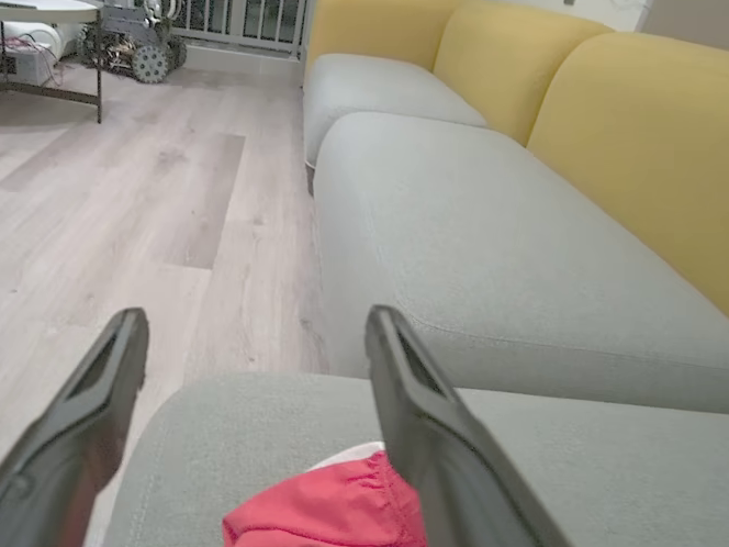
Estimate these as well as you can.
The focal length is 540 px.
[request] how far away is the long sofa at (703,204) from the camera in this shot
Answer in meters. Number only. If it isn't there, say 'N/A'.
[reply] 1.07
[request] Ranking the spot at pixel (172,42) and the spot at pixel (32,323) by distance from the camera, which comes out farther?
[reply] spot at pixel (172,42)
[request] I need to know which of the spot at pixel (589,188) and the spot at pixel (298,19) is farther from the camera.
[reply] spot at pixel (298,19)
